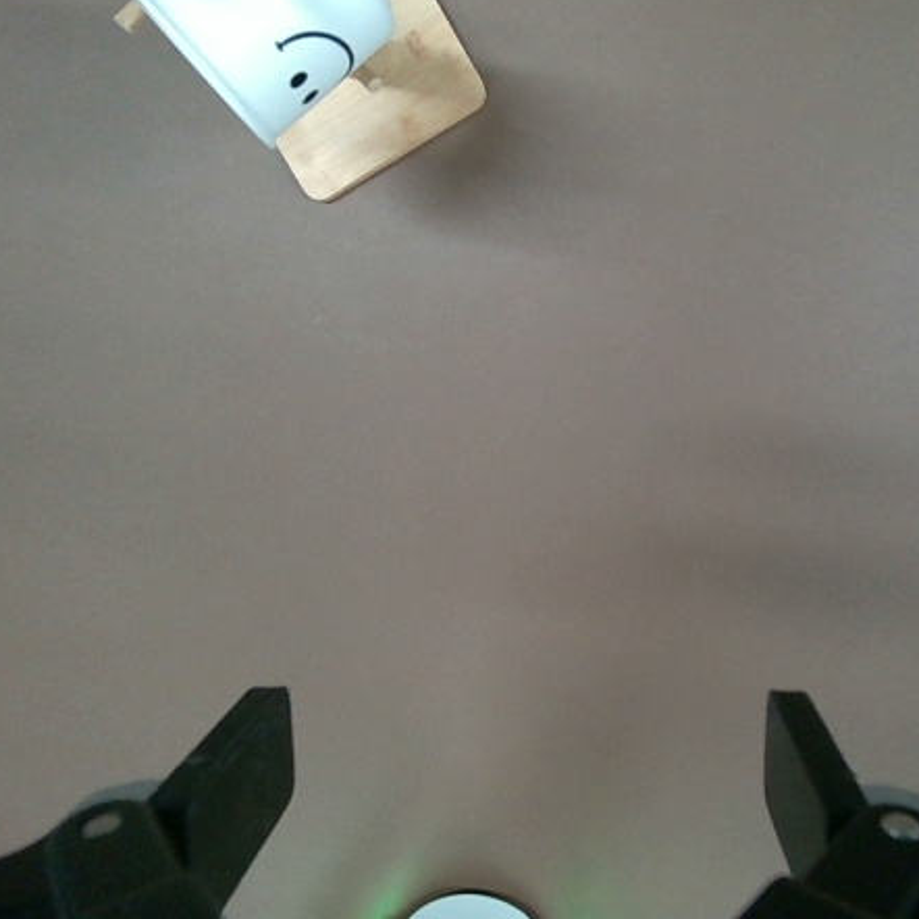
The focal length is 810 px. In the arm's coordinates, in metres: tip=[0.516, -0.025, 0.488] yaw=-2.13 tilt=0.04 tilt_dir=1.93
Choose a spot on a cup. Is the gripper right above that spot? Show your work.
Cup: at (275, 40)
Where the gripper would land: (582, 433)
Gap right in the image: about -0.120 m
Gap up in the image: about 0.205 m
Image right, in the arm's axes = (cos(yaw), sin(yaw)) = (cos(-2.13), sin(-2.13)) = (-0.531, -0.848)
Image up, in the arm's axes = (-sin(yaw), cos(yaw)) = (0.848, -0.531)
Move = gap right * image right + gap up * image up = -0.120 * (-0.531, -0.848) + 0.205 * (0.848, -0.531) = (0.238, -0.007) m
Target = tip + move = (0.516, -0.025) + (0.238, -0.007) = (0.754, -0.032) m
Length of the move = sqrt(0.238^2 + (-0.007)^2) = 0.238 m
Lined up (within 0.02 m)? 0.238 >= 0.02, so no
